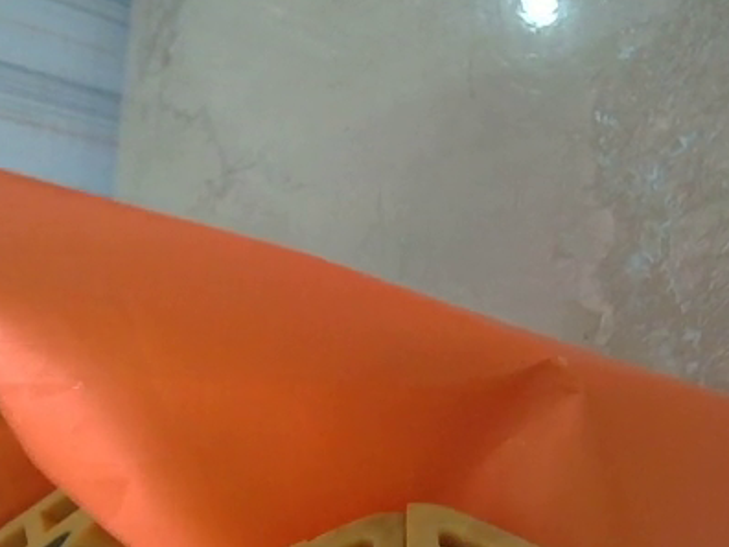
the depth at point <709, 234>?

9.0 in

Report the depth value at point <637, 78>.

10.1 in

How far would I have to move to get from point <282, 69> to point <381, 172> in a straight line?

5.1 in

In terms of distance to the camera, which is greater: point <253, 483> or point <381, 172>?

Point <381, 172>

